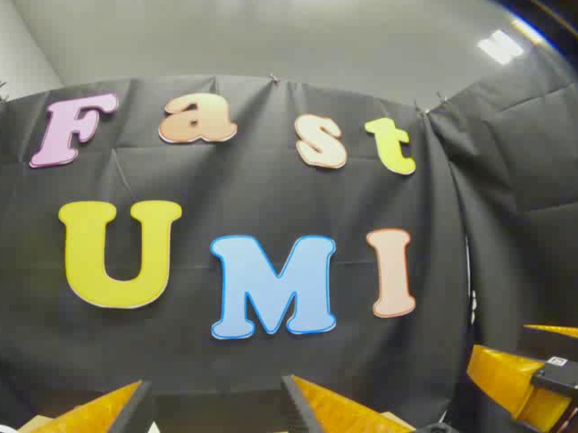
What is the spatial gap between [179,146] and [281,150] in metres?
0.326

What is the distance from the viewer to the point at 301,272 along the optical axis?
0.818 metres

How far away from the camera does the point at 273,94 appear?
97.8 centimetres

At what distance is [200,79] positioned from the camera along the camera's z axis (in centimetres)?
93.7

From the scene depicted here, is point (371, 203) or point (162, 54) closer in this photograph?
point (371, 203)

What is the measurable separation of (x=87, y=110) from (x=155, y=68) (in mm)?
1781

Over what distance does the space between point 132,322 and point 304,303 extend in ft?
1.623

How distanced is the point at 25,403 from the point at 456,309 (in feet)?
5.159

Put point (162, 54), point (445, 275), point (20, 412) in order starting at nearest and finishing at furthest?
1. point (20, 412)
2. point (445, 275)
3. point (162, 54)

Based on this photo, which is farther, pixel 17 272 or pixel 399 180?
pixel 399 180

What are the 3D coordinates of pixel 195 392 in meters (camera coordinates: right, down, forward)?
(-0.237, 0.557, 0.621)

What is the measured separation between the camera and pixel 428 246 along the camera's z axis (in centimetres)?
95.8

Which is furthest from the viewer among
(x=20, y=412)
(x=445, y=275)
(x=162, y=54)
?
(x=162, y=54)

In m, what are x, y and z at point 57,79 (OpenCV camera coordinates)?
(-1.979, -1.656, 1.740)

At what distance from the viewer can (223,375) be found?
663 mm

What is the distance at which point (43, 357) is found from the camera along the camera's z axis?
479 mm

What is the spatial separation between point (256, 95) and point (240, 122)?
0.158m

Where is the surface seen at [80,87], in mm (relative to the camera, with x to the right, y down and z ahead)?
(-740, -628, 791)

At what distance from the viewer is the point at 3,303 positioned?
1.556 ft

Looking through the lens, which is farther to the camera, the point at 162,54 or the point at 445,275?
the point at 162,54

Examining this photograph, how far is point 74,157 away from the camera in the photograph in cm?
71.1

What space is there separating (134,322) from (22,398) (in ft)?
1.727

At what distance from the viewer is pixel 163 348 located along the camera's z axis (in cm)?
63.4
